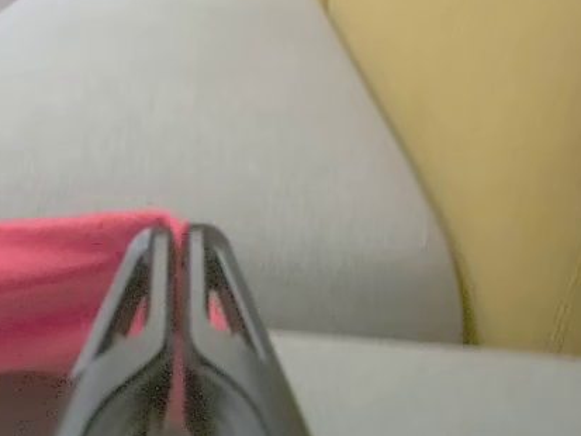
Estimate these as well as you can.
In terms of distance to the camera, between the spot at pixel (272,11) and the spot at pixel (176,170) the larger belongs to the spot at pixel (272,11).
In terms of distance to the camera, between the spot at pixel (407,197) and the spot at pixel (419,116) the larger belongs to the spot at pixel (419,116).
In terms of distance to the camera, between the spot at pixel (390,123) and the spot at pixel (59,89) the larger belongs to the spot at pixel (390,123).
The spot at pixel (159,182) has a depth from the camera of 521mm.
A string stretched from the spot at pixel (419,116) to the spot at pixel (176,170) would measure 285mm.
